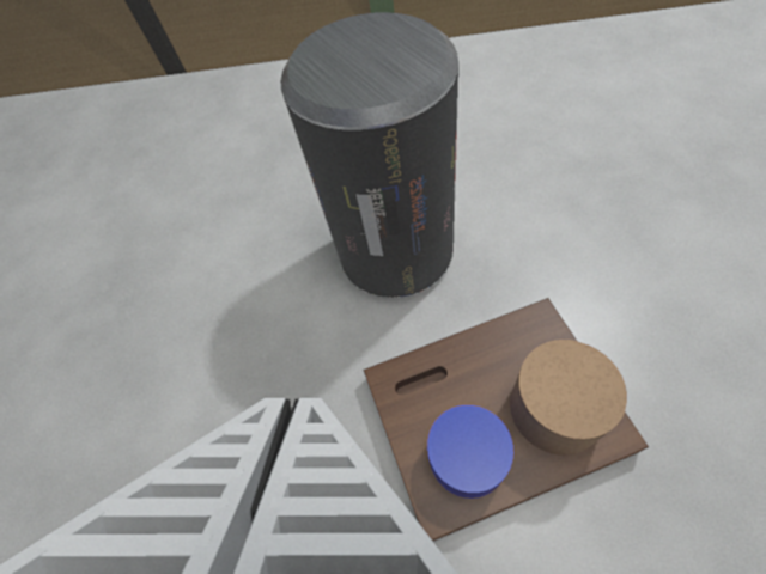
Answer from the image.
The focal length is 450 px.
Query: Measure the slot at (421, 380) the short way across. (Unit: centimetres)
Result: 0.7
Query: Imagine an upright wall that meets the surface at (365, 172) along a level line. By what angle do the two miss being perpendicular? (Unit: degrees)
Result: 90
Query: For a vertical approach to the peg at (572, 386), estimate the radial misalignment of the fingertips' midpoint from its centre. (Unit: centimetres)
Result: 9.0
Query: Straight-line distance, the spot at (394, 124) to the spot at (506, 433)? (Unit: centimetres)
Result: 12.2
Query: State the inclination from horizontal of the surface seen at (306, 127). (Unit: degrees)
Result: 90
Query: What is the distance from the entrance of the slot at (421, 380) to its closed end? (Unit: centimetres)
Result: 0.9
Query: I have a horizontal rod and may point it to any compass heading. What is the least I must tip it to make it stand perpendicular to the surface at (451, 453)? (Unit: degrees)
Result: 90
